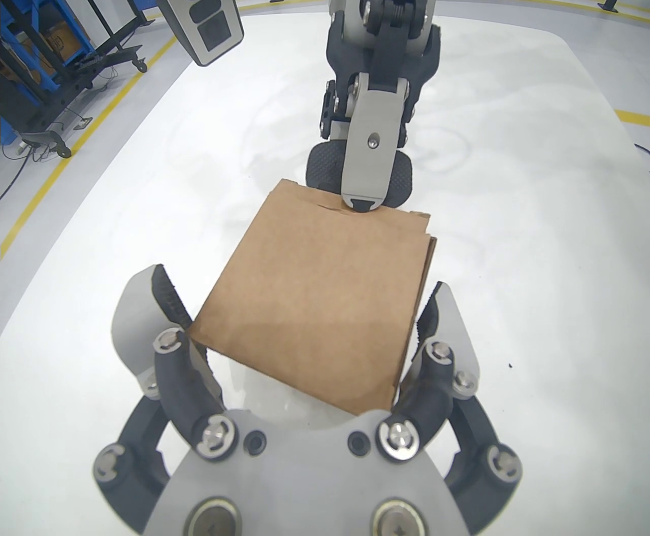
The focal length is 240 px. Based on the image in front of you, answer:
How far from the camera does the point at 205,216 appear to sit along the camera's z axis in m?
0.226

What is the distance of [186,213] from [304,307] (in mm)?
192

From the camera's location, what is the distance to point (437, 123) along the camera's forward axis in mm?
255

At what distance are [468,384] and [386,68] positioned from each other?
4.73 inches

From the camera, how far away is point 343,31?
93 millimetres

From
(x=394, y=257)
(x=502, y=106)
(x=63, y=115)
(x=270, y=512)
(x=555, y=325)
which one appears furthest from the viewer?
(x=63, y=115)

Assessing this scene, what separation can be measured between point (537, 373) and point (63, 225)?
1739 millimetres

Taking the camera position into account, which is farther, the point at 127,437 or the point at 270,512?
the point at 127,437

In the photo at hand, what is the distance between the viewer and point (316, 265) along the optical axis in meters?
0.104

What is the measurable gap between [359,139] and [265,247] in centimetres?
6.2

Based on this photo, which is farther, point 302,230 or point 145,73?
point 145,73

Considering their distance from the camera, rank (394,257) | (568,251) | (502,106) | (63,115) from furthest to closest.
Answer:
1. (63,115)
2. (502,106)
3. (568,251)
4. (394,257)

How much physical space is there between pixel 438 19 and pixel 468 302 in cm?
49.2

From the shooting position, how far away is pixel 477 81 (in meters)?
0.283

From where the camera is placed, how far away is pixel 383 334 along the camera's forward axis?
0.091 m

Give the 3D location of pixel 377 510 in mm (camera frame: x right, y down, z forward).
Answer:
(14, 48, 46)

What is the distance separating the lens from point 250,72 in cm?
33.3

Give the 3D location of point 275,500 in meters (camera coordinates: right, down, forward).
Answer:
(-0.007, 0.047, 0.048)

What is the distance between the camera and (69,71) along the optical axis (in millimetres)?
1555

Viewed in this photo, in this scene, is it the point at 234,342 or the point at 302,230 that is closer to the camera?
the point at 234,342

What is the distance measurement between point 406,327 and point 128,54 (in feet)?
8.910

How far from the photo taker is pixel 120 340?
7.4 cm

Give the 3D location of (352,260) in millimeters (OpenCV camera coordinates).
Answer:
(18, -5, 105)
